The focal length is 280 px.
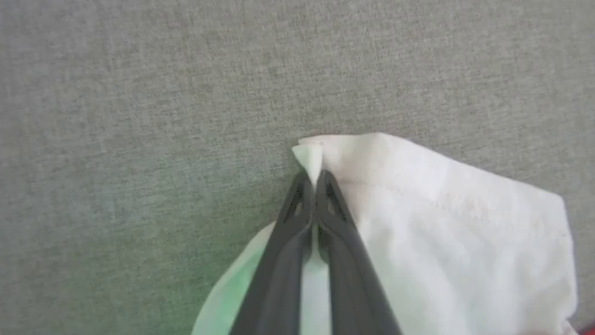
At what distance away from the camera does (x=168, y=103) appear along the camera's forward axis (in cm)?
8.7

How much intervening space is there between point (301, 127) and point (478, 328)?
4.06 inches

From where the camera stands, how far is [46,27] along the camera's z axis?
8.3 cm

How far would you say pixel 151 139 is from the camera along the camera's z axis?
0.088 meters

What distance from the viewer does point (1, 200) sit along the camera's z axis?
8.6cm

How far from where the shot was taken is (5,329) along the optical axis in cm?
9.1

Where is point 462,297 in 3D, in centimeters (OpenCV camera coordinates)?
(6.2, 4.9, 10.4)

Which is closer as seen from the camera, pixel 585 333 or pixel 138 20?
pixel 138 20

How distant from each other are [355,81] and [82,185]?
0.307 feet

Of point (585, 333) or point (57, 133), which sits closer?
point (57, 133)

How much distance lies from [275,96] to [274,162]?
0.021 m

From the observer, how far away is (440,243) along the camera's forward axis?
102mm

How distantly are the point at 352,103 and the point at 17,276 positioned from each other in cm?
12.4

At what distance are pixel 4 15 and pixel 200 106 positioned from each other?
68 millimetres

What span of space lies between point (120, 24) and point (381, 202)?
103 millimetres

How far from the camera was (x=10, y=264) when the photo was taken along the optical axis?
89 millimetres

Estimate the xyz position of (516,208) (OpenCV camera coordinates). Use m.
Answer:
(0.082, 0.015, 0.101)

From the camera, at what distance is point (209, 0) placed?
86 mm

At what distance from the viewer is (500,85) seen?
3.72 inches

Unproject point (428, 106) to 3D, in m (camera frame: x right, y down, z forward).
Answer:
(0.045, -0.021, 0.093)
